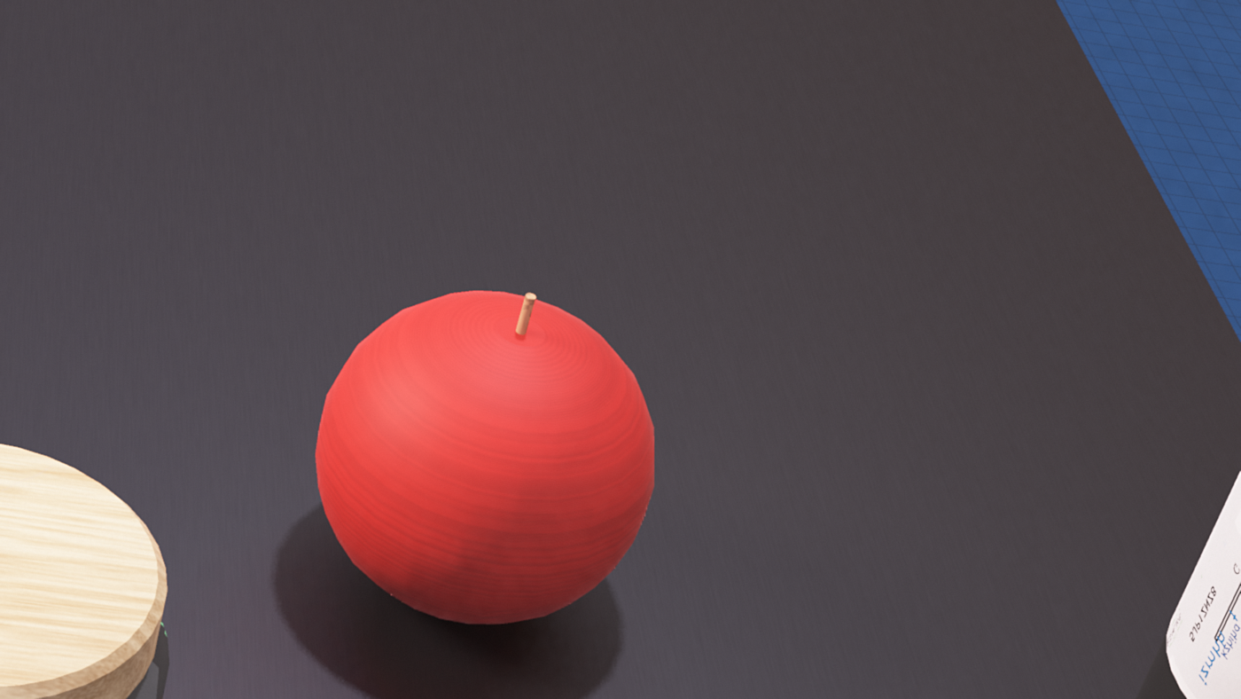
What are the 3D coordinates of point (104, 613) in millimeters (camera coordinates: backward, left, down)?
(-516, 95, 48)

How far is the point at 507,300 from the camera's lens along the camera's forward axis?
2.205ft

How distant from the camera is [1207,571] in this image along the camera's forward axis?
66.3 centimetres

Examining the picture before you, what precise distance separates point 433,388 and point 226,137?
22.2 cm

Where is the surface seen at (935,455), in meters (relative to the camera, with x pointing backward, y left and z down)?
(-0.796, -0.089, 0.030)

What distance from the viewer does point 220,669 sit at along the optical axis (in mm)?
652

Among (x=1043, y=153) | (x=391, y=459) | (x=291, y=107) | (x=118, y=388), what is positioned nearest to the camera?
(x=391, y=459)

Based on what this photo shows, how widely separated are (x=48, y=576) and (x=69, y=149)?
0.32m

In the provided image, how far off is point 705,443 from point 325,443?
144 millimetres

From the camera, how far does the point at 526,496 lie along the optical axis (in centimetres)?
64.1

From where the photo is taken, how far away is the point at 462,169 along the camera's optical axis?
85.9 centimetres

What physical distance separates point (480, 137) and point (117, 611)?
381 millimetres

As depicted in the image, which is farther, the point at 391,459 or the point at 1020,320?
the point at 1020,320

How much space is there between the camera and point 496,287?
2.660 ft

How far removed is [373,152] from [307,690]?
245 millimetres

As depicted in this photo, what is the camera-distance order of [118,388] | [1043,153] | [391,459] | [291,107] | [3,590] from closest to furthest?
[3,590], [391,459], [118,388], [291,107], [1043,153]

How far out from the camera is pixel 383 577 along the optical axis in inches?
26.03

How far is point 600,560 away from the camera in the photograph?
0.66 meters

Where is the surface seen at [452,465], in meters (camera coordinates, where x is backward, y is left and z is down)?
(-0.640, 0.038, 0.026)

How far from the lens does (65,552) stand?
527 mm

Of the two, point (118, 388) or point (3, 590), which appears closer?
point (3, 590)
